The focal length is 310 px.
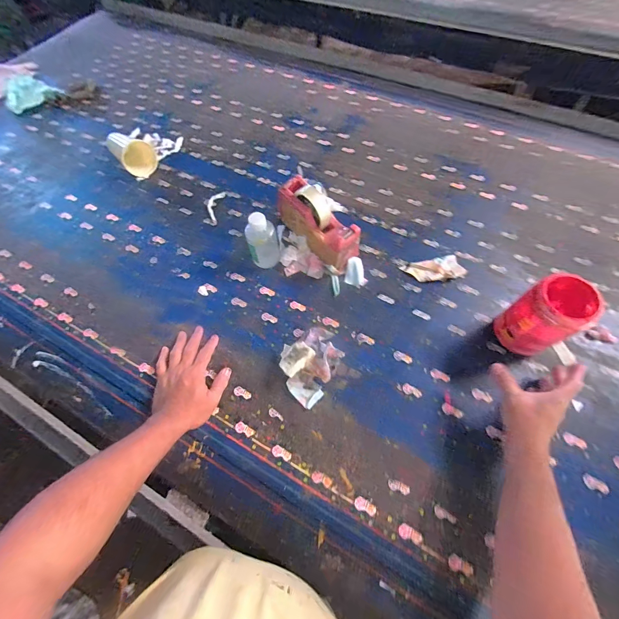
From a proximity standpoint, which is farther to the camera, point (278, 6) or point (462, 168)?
point (278, 6)

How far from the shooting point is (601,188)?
0.785 m

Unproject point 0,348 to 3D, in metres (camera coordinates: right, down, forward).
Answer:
(-0.655, 0.084, 0.659)

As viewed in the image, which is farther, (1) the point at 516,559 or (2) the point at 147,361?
(2) the point at 147,361

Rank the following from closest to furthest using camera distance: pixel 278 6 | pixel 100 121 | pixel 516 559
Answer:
pixel 516 559, pixel 100 121, pixel 278 6

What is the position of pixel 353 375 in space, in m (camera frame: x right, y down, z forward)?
(0.082, 0.123, 0.578)

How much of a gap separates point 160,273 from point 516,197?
87.8 cm

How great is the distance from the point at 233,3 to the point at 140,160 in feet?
5.573

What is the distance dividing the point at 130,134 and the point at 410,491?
119.9 cm

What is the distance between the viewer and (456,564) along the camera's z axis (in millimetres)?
454

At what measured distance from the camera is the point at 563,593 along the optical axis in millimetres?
333

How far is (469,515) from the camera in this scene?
479 millimetres

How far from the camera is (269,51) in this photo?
1969 millimetres

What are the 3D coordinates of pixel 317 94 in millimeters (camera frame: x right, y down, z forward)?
(25, -703, 1015)

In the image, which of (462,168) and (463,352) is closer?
(463,352)

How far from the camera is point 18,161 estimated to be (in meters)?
0.923

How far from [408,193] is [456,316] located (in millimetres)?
355

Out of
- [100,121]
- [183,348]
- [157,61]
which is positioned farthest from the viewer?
[157,61]

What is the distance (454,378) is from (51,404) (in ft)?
2.502

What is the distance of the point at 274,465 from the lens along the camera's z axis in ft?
1.699

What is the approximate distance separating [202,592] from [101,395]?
411 mm

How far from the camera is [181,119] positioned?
986 mm

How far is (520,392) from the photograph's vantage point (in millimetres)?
468
